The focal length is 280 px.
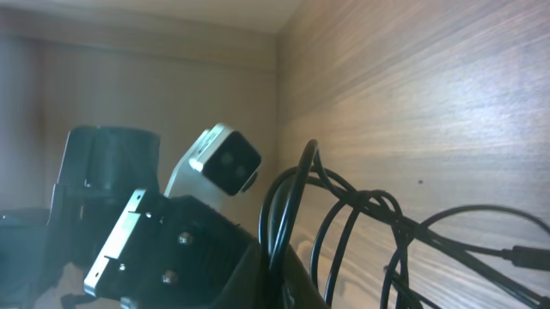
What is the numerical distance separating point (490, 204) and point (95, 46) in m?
0.850

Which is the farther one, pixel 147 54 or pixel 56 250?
pixel 147 54

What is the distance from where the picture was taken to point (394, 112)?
409mm

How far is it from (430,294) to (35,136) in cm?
85.2

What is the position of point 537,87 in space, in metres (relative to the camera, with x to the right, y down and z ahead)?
(0.240, -0.060, 0.249)

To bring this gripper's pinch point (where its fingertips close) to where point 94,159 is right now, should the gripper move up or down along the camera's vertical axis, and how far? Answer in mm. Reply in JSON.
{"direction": "up", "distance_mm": 31}

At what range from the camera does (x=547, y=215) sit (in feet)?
0.797

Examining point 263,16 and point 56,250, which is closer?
point 56,250

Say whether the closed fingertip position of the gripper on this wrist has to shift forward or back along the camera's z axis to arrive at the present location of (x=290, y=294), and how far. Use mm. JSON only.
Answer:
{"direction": "back", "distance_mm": 35}

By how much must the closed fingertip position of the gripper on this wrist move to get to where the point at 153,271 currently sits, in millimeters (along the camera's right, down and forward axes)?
(-62, 27, 50)

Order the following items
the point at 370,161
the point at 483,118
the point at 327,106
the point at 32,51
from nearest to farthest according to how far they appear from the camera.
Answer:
the point at 483,118 → the point at 370,161 → the point at 327,106 → the point at 32,51

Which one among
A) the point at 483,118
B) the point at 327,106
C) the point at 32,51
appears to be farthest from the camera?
the point at 32,51

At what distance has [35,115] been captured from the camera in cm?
65.7

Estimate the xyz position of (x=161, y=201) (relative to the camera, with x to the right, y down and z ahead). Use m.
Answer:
(-0.065, 0.028, 0.165)

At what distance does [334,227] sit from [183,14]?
65.6 cm

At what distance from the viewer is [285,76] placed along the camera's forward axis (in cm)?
78.5

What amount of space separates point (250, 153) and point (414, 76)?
11.13 inches

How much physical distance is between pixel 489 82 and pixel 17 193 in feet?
3.006

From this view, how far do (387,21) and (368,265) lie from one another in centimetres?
38.9

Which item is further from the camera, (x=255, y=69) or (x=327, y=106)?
(x=255, y=69)

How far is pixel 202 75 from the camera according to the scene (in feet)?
2.541

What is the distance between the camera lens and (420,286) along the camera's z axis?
0.365 meters

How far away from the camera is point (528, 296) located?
256 mm

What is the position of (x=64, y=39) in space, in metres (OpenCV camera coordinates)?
(-0.507, -0.280, 0.675)

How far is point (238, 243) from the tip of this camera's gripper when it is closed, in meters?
0.057

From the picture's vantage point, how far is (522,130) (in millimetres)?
260

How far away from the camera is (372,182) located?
0.453 metres
